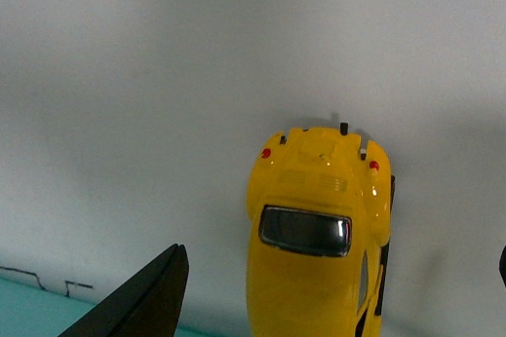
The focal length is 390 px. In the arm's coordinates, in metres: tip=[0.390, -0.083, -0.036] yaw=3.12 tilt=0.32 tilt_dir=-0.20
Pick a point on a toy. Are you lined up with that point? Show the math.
Toy: pixel (317, 268)
Going straight down, the gripper lands at: (336, 247)
Offset right in the picture ≈ -0.003 m
Offset up in the picture ≈ -0.001 m
Picture right, in the arm's axes = (cos(yaw), sin(yaw)) = (cos(3.12), sin(3.12)) = (-1.000, 0.022)
Picture up, in the arm's axes = (-sin(yaw), cos(yaw)) = (-0.022, -1.000)
Move = offset right × picture right + offset up × picture up = -0.003 × (-1.000, 0.022) + (-0.001) × (-0.022, -1.000) = (0.003, 0.001) m
Goal = tip + move = (0.390, -0.083) + (0.003, 0.001) = (0.393, -0.082) m
Distance to move = √(0.003² + 0.001²) = 0.003 m
Lined up (within 0.02 m)? 0.003 < 0.02, so yes
